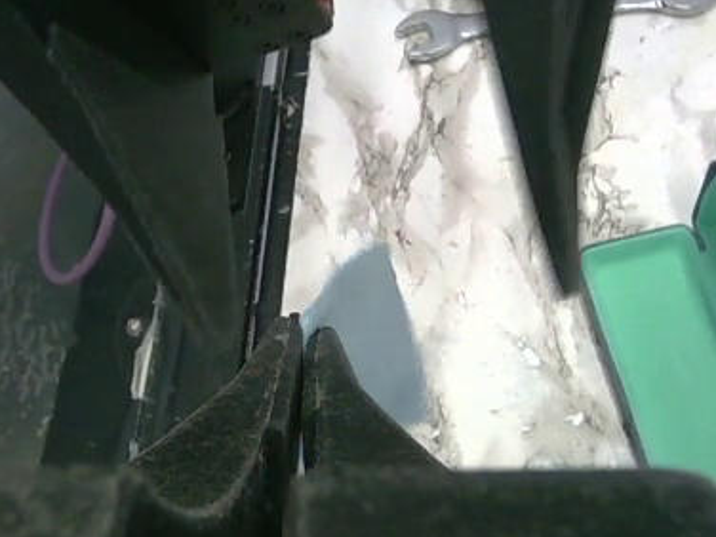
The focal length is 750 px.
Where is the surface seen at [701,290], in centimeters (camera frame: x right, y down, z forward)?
(19.1, 1.2, 41.8)

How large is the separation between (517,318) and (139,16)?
1.031 ft

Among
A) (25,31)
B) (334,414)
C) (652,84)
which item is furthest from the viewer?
(652,84)

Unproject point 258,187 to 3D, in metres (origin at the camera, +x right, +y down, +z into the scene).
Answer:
(-0.069, -0.056, 0.515)

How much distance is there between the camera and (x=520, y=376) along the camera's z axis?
0.426 meters

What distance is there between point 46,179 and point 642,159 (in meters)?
0.430

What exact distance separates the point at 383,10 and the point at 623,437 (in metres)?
0.359

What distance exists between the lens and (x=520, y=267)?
0.455 m

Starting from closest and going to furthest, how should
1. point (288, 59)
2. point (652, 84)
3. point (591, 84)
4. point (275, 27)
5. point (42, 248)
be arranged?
point (591, 84) < point (275, 27) < point (652, 84) < point (42, 248) < point (288, 59)

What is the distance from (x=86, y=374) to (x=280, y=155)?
199 mm

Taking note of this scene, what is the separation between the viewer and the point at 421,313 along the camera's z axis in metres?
0.456

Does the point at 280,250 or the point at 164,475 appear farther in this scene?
the point at 280,250

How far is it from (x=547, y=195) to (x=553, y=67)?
24 millimetres

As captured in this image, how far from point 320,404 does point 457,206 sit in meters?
0.394

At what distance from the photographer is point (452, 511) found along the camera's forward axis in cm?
3.2

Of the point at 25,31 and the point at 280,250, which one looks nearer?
the point at 25,31

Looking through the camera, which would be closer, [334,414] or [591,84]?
[334,414]

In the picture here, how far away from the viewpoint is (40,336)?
19.87 inches

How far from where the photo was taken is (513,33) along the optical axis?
0.410ft

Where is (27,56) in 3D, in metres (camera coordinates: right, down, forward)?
(-0.066, -0.042, 0.145)

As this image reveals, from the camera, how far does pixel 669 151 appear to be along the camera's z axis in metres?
0.468

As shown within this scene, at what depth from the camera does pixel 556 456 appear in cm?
40.3

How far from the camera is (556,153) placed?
134 millimetres
